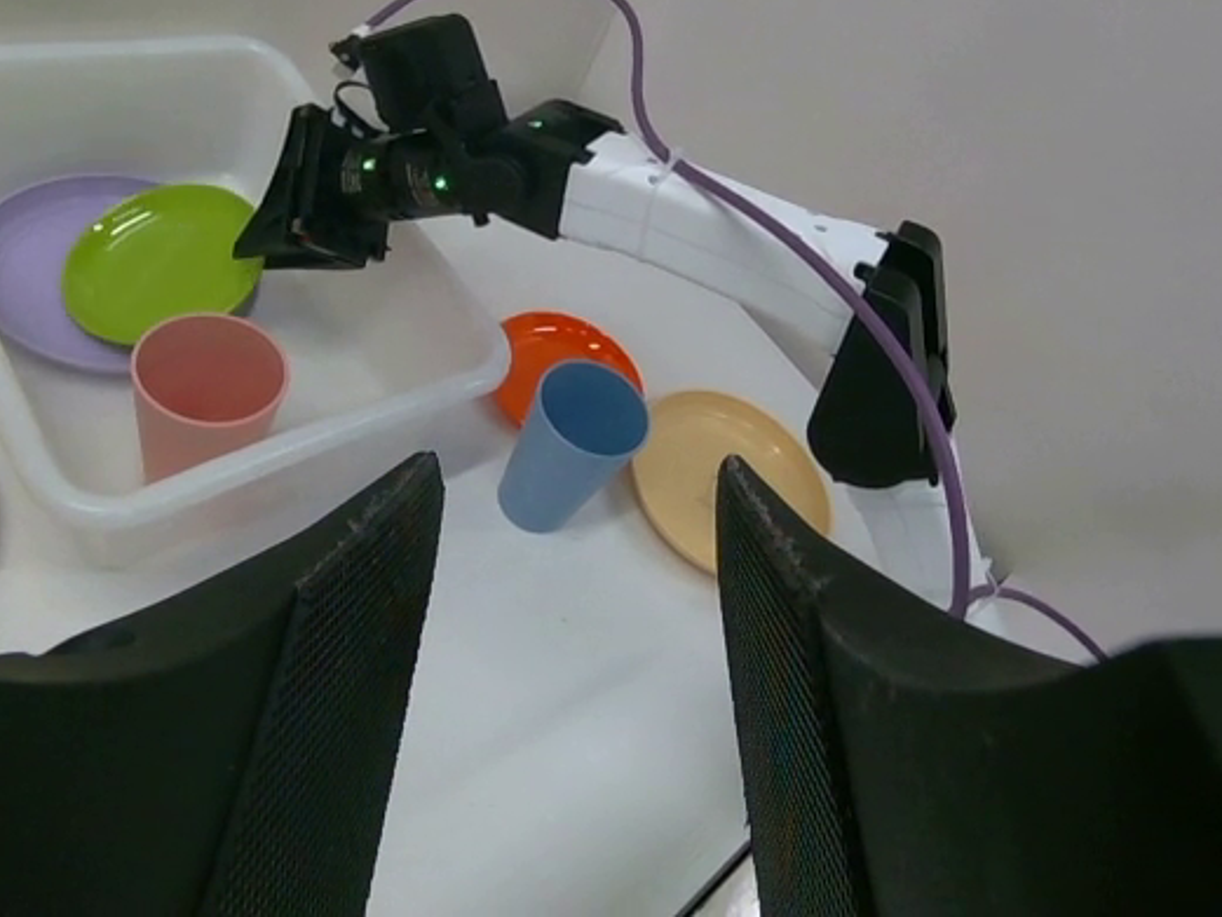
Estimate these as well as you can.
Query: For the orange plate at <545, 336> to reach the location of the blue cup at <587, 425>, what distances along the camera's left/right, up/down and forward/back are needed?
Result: right 42mm / down 72mm / back 149mm
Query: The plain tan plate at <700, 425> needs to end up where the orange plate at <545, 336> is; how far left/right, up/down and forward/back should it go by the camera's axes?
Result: left 143mm / up 83mm / back 11mm
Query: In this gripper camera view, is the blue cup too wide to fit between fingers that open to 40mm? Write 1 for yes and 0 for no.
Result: 1
